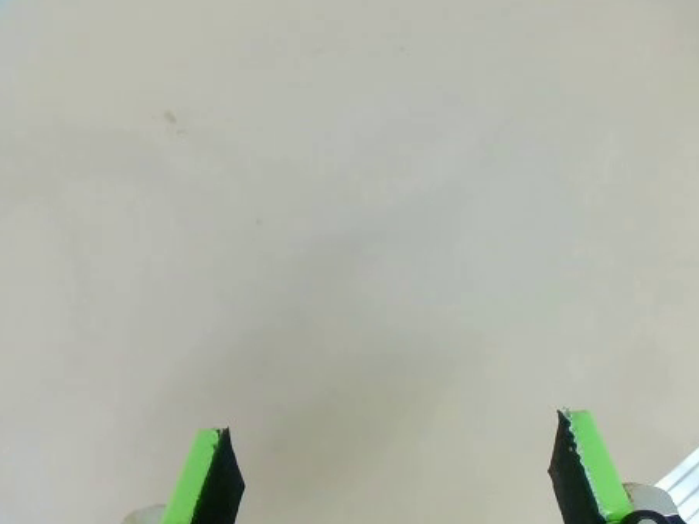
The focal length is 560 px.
- What is the depth value of the spot at (350, 153)? Tell me briefly.
- Approximately 36.3 cm.
- Length of the straight line joining the spot at (486, 503) and the spot at (690, 285)? Tell me briefly.
- 22.7 cm
- Say the depth of the spot at (486, 503). Tell me briefly.
- 37.4 cm, roughly.
- Based on this photo, what's the distance between the spot at (531, 354) and the spot at (226, 391)? Answer in a sentence.
- I'd say 21.1 cm.
- Check whether the distance from the camera to the spot at (676, 95) exceeds 60 cm. Yes or no?
- no
- How far would I have to move to get from the spot at (197, 50) to the spot at (676, 95) in a straight line? Tell me briefly.
- Around 35.5 cm.
- Is the camera more than 20 cm away from the spot at (226, 391)? Yes or no?
- yes
